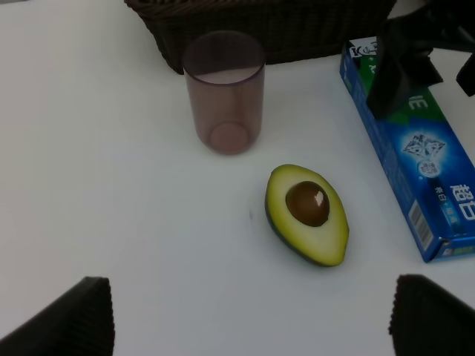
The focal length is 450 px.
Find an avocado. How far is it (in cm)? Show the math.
Position in the image: (308, 215)
Endpoints: (270, 176), (344, 250)
Apparent span = √((344 − 270)² + (250 − 176)²) = 105 px
Real span ≈ 8.6 cm
Depth = focal length × real span ÷ apparent span = 450 × 8.6 ÷ 105 = 36.9 cm
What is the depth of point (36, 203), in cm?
41.2
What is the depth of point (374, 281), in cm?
37.3
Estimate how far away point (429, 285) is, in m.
0.101
